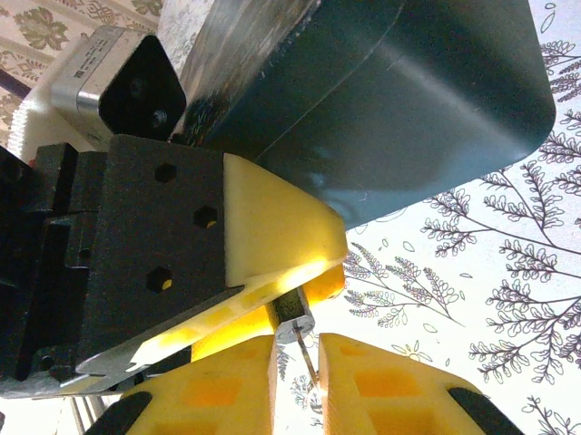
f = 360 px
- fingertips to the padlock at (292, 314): 1cm
